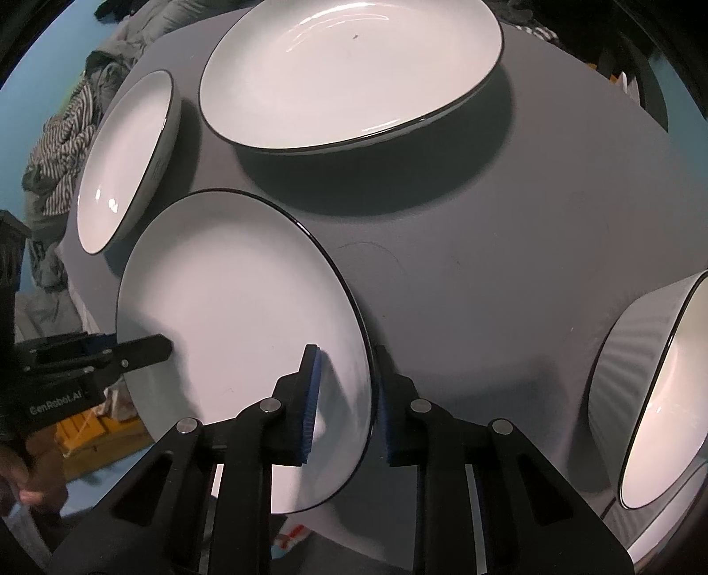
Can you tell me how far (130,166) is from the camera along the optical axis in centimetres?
17.5

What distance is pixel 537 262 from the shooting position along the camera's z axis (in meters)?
0.107

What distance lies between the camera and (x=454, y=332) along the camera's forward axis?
4.67 inches

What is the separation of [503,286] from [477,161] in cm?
6.3

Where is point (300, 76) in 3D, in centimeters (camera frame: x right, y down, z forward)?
(-2.6, -12.3, 12.1)

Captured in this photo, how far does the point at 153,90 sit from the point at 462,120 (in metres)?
0.241

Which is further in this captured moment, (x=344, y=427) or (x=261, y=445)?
(x=344, y=427)

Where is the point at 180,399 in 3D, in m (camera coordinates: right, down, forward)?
(-0.105, 0.072, 0.142)

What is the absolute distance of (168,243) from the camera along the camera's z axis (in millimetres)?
127

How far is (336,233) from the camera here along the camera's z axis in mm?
132

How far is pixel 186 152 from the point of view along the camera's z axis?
0.161 metres

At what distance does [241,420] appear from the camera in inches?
2.62

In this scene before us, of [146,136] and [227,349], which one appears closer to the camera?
[227,349]

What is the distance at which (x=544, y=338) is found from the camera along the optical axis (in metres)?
0.106

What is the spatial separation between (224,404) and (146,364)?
56 millimetres

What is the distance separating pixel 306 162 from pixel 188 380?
0.481 feet

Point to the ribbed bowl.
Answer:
(655,398)

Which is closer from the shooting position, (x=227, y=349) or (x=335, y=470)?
(x=335, y=470)
